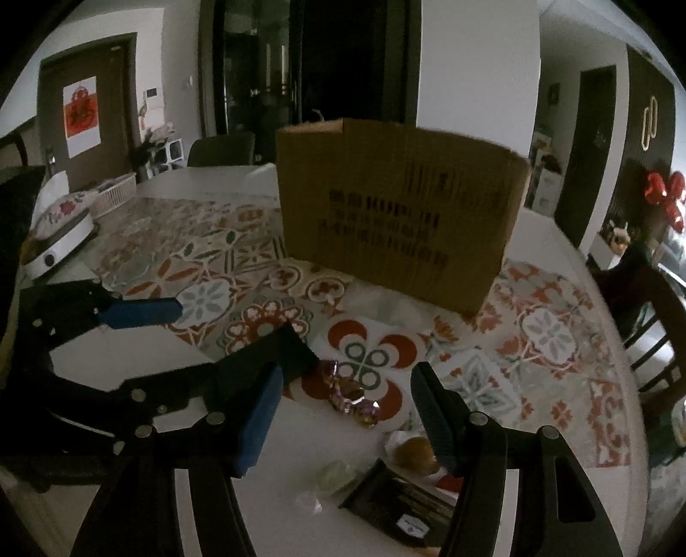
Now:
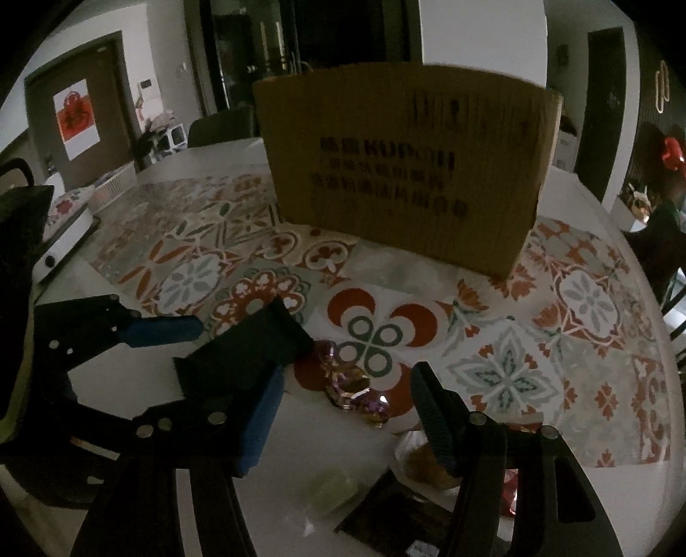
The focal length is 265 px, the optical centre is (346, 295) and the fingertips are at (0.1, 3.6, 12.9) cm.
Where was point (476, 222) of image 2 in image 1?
[453, 270]
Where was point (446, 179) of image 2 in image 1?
[431, 235]
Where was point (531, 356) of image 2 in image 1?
[493, 377]
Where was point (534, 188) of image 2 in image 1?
[501, 245]
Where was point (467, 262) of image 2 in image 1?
[443, 302]
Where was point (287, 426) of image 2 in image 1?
[296, 426]
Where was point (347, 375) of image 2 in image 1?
[348, 386]
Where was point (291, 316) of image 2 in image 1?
[299, 339]
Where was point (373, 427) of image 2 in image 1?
[366, 427]
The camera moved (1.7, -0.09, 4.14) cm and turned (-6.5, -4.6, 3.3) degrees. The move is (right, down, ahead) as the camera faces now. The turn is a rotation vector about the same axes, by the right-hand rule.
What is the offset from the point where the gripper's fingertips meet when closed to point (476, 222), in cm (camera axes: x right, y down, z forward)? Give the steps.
In image 1: (453, 270)
Lens distortion: too large to triangulate
Estimated depth ~ 16.4 cm
Right of the camera ~ 9.1 cm
Down from the camera ~ -5.1 cm
Offset = (right, down, depth) - fingertips = (9.1, -5.1, 16.4) - (0.1, 3.6, 12.9) = (9.0, -8.7, 3.5) cm
Between the fingers? no
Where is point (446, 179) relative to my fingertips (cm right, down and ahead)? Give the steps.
In image 1: (431, 235)
Lens distortion: too large to triangulate
Estimated depth ~ 15.3 cm
Right of the camera ~ 6.6 cm
Down from the camera ~ -7.6 cm
Offset = (right, down, depth) - fingertips = (6.6, -7.6, 15.3) - (0.1, 3.6, 12.9) = (6.5, -11.2, 2.4) cm
Between the fingers? no
